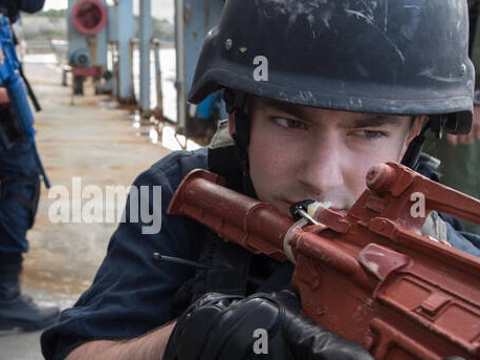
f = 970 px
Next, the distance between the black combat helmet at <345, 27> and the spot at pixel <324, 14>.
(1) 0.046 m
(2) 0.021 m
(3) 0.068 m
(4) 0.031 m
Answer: 4
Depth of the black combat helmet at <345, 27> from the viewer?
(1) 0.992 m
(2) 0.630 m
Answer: 1
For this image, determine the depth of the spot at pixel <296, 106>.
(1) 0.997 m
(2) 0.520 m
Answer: 1
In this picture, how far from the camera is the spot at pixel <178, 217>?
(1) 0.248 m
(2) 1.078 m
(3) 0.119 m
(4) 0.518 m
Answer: 2
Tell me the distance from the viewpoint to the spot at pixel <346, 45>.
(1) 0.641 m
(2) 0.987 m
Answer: 2
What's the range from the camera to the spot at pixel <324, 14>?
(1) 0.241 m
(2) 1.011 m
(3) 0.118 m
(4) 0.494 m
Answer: 2
